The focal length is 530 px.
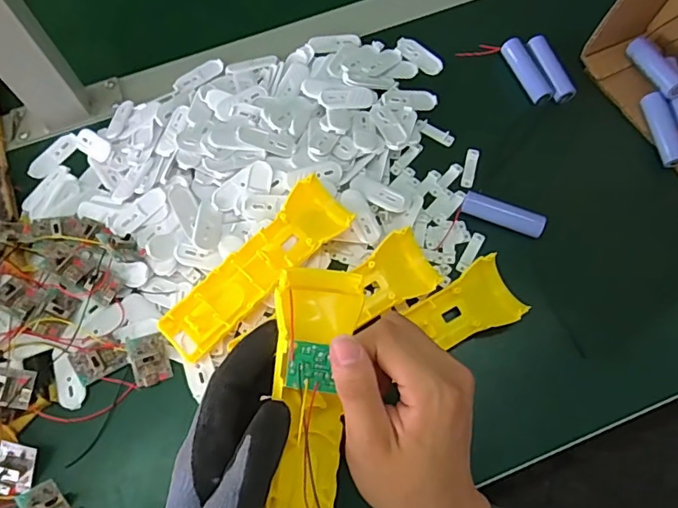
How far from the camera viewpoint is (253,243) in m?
0.395

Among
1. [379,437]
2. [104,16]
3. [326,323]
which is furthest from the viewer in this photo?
[104,16]

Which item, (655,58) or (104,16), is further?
(104,16)

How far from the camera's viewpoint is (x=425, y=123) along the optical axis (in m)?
0.458

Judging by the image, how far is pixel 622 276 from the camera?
399 mm

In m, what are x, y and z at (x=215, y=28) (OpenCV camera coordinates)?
(-0.131, -0.241, 0.565)

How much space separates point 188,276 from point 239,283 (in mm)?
44

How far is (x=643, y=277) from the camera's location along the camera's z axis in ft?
1.301

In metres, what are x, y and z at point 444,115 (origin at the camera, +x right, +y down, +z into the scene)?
(0.092, -0.121, 0.462)

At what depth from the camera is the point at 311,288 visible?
0.292 meters

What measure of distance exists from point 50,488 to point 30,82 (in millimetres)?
315

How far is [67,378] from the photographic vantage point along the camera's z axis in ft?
1.278

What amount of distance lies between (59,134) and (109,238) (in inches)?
5.28

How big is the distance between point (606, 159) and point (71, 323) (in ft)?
1.447

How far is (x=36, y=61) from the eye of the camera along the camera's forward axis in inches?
16.57

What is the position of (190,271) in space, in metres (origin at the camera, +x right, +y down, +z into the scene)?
(-0.115, 0.014, 0.410)

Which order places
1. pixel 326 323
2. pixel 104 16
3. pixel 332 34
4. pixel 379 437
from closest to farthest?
pixel 379 437, pixel 326 323, pixel 332 34, pixel 104 16

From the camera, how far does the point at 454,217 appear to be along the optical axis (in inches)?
16.89

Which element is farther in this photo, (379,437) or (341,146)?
(341,146)

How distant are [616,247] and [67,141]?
0.463 meters

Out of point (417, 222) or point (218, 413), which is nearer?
point (218, 413)

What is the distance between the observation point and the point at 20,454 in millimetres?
364

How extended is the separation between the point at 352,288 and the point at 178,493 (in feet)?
0.447
